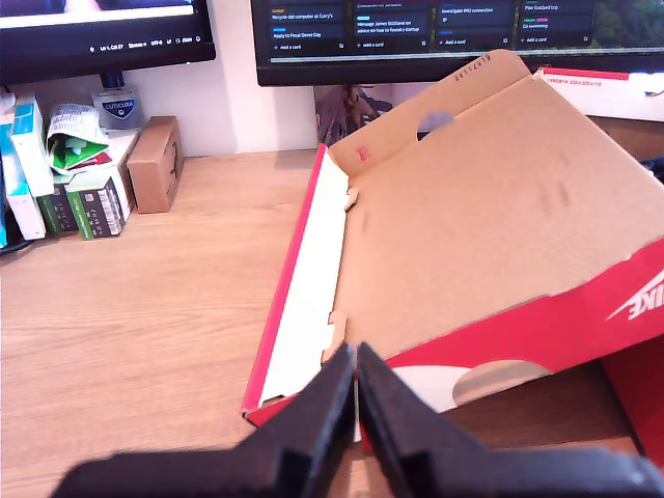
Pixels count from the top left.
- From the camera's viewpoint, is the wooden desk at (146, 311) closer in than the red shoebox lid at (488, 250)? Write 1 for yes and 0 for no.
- 0
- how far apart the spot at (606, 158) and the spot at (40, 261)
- 17.1 inches
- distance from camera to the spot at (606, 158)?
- 10.6 inches
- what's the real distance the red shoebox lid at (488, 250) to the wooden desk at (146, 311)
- 9.6 inches
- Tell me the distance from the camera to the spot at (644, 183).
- 9.3 inches
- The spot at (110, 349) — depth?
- 12.4 inches
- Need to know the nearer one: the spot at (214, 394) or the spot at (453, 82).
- The spot at (214, 394)
